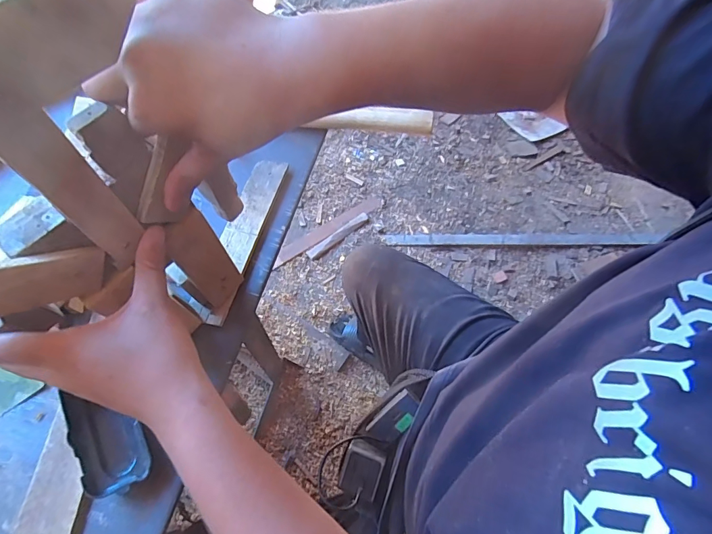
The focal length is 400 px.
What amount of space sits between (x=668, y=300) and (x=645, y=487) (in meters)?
0.095

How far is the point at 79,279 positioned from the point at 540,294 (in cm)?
126.5

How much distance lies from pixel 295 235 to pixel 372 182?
0.368m

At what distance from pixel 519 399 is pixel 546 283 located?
111.6 centimetres

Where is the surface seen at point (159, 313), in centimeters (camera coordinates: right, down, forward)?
(-13.9, 3.2, 27.6)

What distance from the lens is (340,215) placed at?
1.381 metres

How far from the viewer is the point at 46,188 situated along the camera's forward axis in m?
0.215

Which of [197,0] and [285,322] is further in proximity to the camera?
[285,322]

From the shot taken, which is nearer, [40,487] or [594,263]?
[40,487]

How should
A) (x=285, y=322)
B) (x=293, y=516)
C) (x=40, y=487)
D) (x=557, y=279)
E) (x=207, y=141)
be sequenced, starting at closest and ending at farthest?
(x=207, y=141) → (x=293, y=516) → (x=40, y=487) → (x=285, y=322) → (x=557, y=279)

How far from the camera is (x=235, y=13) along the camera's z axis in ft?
0.698

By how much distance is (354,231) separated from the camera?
1.345 meters

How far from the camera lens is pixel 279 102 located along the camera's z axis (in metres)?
0.227

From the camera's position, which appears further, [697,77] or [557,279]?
[557,279]

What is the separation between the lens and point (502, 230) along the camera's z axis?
1391mm

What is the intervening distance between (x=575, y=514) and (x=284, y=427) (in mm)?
927

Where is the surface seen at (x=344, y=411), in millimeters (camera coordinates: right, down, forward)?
(-32, 380, 1056)

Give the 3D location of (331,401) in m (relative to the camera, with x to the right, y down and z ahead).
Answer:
(-0.068, 0.356, 1.066)

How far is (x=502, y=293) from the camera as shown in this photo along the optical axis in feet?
4.148

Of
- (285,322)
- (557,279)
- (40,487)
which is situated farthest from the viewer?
(557,279)

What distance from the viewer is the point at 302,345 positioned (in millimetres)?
1113

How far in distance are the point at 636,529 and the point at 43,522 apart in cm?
40.8

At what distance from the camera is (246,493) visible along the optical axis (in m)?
0.257
